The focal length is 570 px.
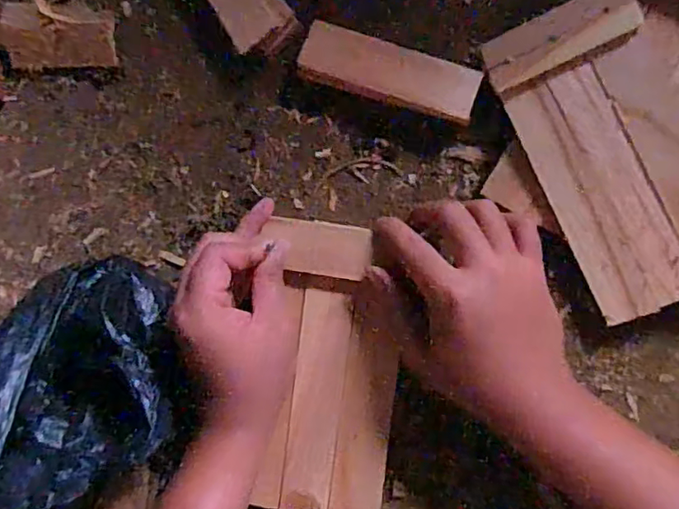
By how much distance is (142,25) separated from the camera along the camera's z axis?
44.7 centimetres

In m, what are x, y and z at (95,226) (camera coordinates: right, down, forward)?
(-0.194, -0.023, 0.452)

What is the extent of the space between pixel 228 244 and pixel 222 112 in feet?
0.397

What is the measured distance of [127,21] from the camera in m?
0.449

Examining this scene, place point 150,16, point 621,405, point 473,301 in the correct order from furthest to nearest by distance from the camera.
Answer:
point 150,16
point 621,405
point 473,301

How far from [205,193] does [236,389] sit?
6.21 inches

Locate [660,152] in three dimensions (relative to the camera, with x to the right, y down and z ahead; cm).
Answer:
(20.7, -6.6, 36.7)

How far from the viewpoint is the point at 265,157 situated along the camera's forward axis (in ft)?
1.416

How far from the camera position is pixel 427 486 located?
410 mm

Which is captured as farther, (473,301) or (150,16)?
(150,16)

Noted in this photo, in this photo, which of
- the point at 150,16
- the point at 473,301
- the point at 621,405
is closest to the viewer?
the point at 473,301

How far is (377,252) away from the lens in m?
0.392

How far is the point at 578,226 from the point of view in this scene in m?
0.385

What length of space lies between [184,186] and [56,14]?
0.176 metres

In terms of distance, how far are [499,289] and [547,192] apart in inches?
3.41

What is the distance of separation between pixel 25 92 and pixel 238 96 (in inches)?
7.02

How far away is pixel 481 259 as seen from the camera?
352 millimetres

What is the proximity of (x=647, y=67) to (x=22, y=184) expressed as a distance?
473mm

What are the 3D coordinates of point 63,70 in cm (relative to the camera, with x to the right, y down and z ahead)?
(-22.4, -14.9, 45.5)

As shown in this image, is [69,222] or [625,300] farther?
[69,222]

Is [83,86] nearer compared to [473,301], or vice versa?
[473,301]

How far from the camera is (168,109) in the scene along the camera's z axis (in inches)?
17.57

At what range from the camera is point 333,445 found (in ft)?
1.362
